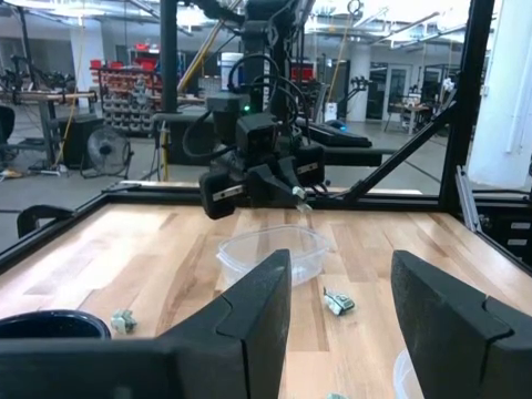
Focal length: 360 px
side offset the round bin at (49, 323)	left by 20.9 cm
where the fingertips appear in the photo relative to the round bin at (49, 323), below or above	above
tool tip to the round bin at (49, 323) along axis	12.5 cm
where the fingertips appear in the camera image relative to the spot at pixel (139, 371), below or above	above
